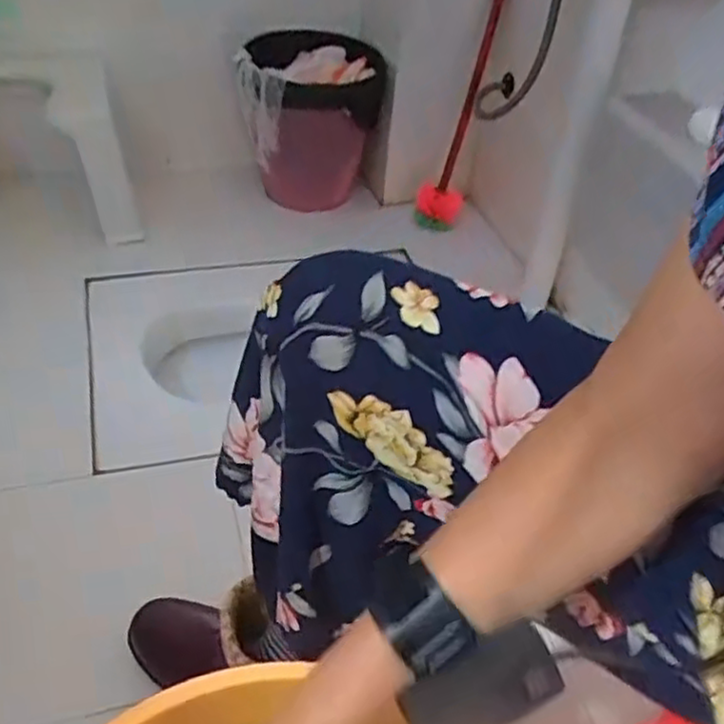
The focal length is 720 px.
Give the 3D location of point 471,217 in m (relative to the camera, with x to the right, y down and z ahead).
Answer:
(0.231, -0.306, 1.522)

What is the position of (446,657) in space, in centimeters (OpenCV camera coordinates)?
(3.8, 13.5, 32.8)

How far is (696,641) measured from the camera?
1.304 feet

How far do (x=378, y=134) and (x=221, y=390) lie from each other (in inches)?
22.83

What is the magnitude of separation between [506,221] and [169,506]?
0.956 meters

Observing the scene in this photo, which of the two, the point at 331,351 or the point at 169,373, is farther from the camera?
the point at 169,373

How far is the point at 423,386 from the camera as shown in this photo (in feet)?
1.352

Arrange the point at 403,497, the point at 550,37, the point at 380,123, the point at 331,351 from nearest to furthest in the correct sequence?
the point at 331,351
the point at 403,497
the point at 550,37
the point at 380,123

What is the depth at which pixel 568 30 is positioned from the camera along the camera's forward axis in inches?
43.38

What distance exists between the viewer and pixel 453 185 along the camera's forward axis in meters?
1.440

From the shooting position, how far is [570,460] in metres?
0.349

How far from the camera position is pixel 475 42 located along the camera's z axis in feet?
4.230

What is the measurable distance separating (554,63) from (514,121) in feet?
1.193

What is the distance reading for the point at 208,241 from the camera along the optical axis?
4.340 feet

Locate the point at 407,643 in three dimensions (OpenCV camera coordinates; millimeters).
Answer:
(21, 133, 339)

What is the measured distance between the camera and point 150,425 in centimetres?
96.1

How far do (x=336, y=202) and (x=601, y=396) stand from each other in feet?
3.834

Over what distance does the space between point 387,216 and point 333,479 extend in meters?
1.139

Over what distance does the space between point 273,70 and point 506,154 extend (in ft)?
1.699

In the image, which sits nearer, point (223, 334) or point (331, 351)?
point (331, 351)

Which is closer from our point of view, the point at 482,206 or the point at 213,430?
the point at 213,430

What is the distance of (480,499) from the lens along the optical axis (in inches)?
14.54

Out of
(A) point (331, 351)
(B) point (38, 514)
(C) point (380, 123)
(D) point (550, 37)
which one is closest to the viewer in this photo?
(A) point (331, 351)
